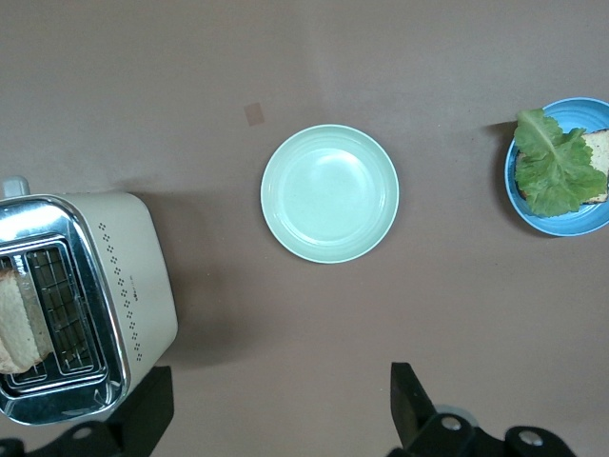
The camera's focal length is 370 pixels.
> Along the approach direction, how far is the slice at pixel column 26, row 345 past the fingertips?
20.7 centimetres
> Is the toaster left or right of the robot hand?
left
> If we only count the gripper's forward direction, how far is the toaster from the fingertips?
21.8 centimetres
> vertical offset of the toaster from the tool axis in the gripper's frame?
up by 2.7 centimetres
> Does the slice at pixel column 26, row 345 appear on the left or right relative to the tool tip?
left
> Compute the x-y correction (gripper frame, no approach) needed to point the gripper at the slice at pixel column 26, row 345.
left by 28.1 centimetres, down by 7.2 centimetres
